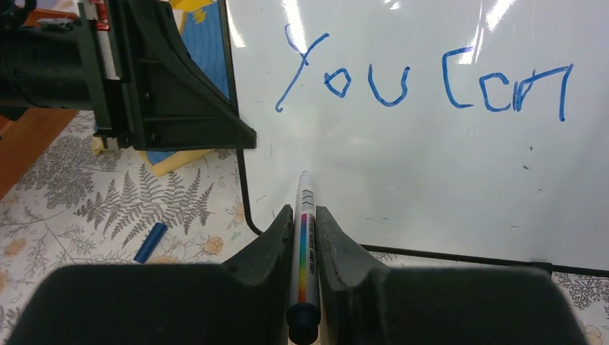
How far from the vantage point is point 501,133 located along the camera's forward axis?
0.200 m

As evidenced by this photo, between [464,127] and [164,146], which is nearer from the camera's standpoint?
[464,127]

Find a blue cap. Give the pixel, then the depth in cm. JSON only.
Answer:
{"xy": [151, 242], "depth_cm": 30.5}

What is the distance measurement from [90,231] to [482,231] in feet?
1.231

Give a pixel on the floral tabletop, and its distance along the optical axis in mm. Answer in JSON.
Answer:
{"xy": [72, 187], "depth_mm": 358}

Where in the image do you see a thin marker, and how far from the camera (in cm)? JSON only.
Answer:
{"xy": [304, 251], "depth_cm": 11.0}

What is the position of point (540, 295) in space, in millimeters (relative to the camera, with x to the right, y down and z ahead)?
(24, 12, 32)

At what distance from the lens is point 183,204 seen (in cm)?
33.1

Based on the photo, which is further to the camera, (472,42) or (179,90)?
(179,90)

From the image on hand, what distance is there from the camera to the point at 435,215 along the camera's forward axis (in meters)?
0.233

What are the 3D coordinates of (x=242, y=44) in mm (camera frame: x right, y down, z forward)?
(-45, -92, 215)

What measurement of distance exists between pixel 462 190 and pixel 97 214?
0.361m

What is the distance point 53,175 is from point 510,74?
0.472 meters

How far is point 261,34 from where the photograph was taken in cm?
21.0

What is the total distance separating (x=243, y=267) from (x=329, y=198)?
17.6 centimetres

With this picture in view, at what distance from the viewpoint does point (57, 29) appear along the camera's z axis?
0.679 feet

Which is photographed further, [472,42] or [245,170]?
[245,170]

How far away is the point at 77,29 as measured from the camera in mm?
185

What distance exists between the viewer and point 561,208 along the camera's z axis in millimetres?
211

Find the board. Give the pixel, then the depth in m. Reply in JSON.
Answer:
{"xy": [431, 180], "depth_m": 0.223}

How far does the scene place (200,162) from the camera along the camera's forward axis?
1.168ft
